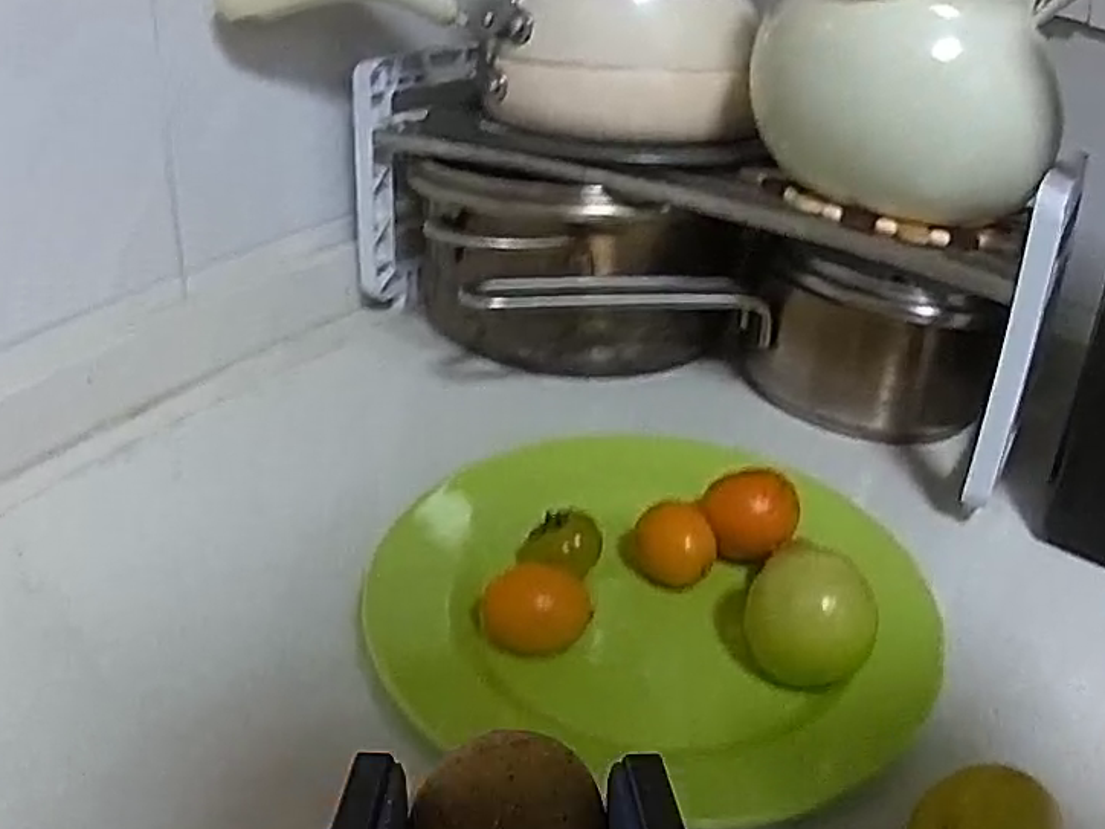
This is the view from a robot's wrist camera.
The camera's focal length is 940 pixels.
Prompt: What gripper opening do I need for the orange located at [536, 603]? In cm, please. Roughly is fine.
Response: I'd estimate 4 cm.

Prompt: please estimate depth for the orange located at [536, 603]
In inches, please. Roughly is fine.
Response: Depth: 13 in.

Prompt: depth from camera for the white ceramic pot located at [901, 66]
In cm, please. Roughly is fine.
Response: 33 cm from the camera.

